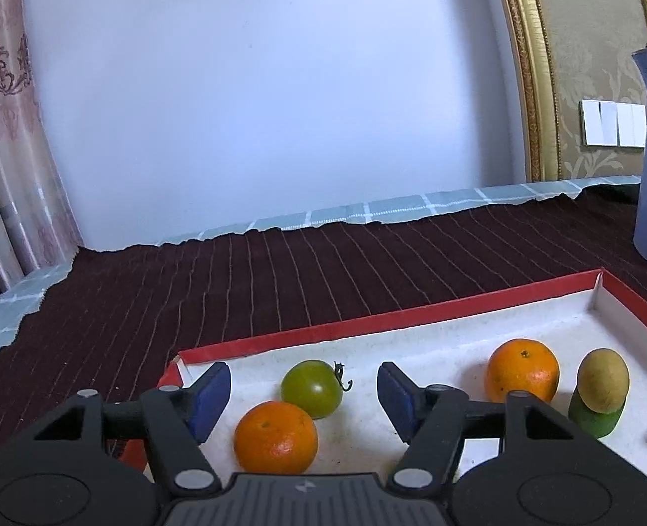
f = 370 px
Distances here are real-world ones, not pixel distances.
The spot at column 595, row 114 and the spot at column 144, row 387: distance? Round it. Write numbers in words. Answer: Eighty-two centimetres.
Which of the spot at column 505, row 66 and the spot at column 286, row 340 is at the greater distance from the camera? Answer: The spot at column 505, row 66.
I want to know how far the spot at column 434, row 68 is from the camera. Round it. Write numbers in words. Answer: Sixty-seven centimetres.
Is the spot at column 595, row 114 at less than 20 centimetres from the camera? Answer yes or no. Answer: No.
